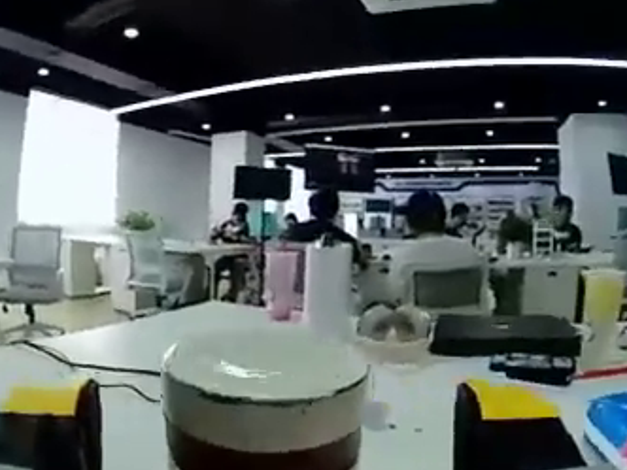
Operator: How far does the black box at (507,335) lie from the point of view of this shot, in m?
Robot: Maybe 0.735 m.
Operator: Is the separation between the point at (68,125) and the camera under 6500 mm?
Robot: Yes
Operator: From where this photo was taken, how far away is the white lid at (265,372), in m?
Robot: Close to 0.101 m.
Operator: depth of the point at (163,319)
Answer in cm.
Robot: The camera is 96.0 cm from the point at (163,319).
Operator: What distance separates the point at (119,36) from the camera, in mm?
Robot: Estimated at 3327 mm.
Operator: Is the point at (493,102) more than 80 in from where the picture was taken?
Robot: Yes
